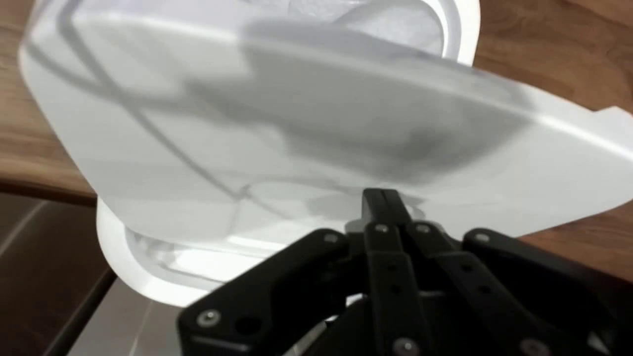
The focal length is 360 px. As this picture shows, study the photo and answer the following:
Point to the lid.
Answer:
(307, 128)

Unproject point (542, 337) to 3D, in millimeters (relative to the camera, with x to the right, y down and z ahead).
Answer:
(44, 31, 71)

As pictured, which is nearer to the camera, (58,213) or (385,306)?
(385,306)

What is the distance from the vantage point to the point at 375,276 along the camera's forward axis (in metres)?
0.094

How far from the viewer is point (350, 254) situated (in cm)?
12.1

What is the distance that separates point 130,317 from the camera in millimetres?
436

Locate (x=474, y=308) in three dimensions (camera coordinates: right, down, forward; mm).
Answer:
(36, 30, 83)

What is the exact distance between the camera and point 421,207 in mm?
193

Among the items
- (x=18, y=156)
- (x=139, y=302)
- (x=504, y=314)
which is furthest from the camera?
(x=18, y=156)

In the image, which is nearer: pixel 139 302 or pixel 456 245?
pixel 456 245

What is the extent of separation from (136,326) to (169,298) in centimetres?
14.6

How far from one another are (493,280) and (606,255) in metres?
1.420

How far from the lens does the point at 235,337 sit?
0.084m

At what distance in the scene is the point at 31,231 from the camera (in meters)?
0.580

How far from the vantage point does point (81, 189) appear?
0.769 meters

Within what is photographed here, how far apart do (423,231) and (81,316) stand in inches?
17.76

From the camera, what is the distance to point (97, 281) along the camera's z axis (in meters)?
0.499
